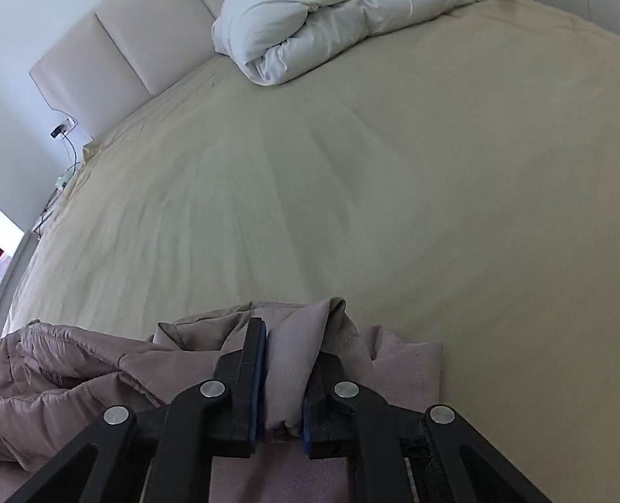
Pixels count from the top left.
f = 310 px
**Distance of point column 233, row 137 from the lens?**
603 mm

**How much more remote from the camera is point column 119, row 142 than point column 363, row 317?**
806 mm

**How far is point column 251, row 442 from where the picture was taken?**
62 mm

**Estimate how far from the lens point column 413, row 75 is.**
472 mm

**Who is nearer to the camera, point column 459, row 326 or point column 78, row 171?**
Point column 459, row 326

**Could you tell me how far apart point column 119, row 142 and point column 78, row 171 really are?**
279 mm

